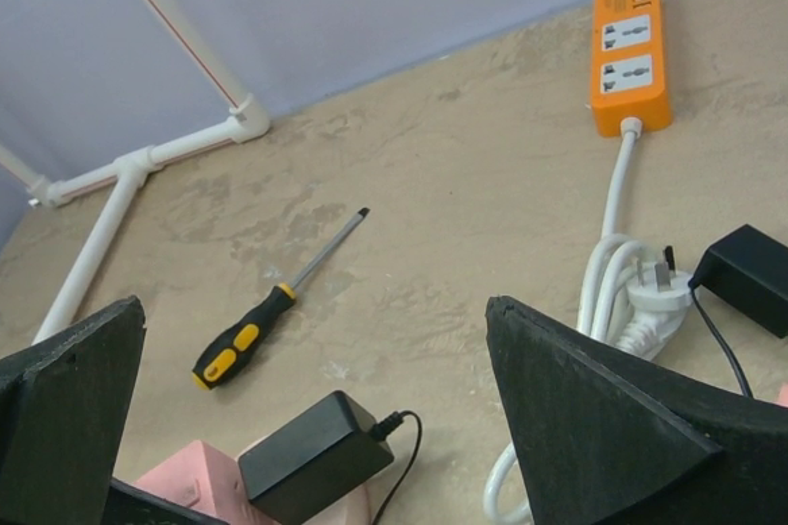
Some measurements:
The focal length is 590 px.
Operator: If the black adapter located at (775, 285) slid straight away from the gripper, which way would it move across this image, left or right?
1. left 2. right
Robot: 2
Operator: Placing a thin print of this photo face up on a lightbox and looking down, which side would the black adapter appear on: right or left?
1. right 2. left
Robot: 1
